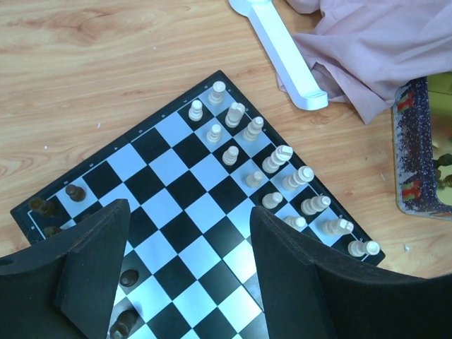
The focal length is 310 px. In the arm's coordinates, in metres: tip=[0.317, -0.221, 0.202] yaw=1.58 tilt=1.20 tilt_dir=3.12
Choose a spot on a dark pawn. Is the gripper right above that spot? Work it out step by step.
Dark pawn: pixel (42, 206)
Where the gripper would land: (178, 244)
Offset right in the image: about -0.130 m
Offset up in the image: about 0.029 m
Image right, in the arm's axes = (cos(yaw), sin(yaw)) = (cos(1.58), sin(1.58)) = (-0.009, 1.000)
Image up, in the arm's axes = (-sin(yaw), cos(yaw)) = (-1.000, -0.009)
Move = offset right * image right + offset up * image up = -0.130 * (-0.009, 1.000) + 0.029 * (-1.000, -0.009) = (-0.028, -0.130) m
Goal = tip + move = (0.317, -0.221) + (-0.028, -0.130) = (0.289, -0.351) m
Distance to move = sqrt((-0.028)^2 + (-0.130)^2) = 0.133 m
Lined up (within 0.02 m)? 0.133 >= 0.02, so no
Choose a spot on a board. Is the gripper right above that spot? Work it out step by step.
Board: pixel (159, 169)
Where the gripper would land: (178, 244)
Offset right in the image: about -0.023 m
Offset up in the image: about 0.079 m
Image right, in the arm's axes = (cos(yaw), sin(yaw)) = (cos(1.58), sin(1.58)) = (-0.009, 1.000)
Image up, in the arm's axes = (-sin(yaw), cos(yaw)) = (-1.000, -0.009)
Move = offset right * image right + offset up * image up = -0.023 * (-0.009, 1.000) + 0.079 * (-1.000, -0.009) = (-0.079, -0.024) m
Goal = tip + move = (0.317, -0.221) + (-0.079, -0.024) = (0.238, -0.245) m
Distance to move = sqrt((-0.079)^2 + (-0.024)^2) = 0.083 m
Lined up (within 0.02 m)? 0.083 >= 0.02, so no
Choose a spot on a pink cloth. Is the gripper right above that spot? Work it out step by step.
Pink cloth: pixel (381, 42)
Where the gripper would land: (178, 244)
Offset right in the image: about 0.211 m
Offset up in the image: about 0.210 m
Image right, in the arm's axes = (cos(yaw), sin(yaw)) = (cos(1.58), sin(1.58)) = (-0.009, 1.000)
Image up, in the arm's axes = (-sin(yaw), cos(yaw)) = (-1.000, -0.009)
Move = offset right * image right + offset up * image up = 0.211 * (-0.009, 1.000) + 0.210 * (-1.000, -0.009) = (-0.212, 0.209) m
Goal = tip + move = (0.317, -0.221) + (-0.212, 0.209) = (0.105, -0.012) m
Distance to move = sqrt((-0.212)^2 + 0.209^2) = 0.298 m
Lined up (within 0.02 m)? 0.298 >= 0.02, so no
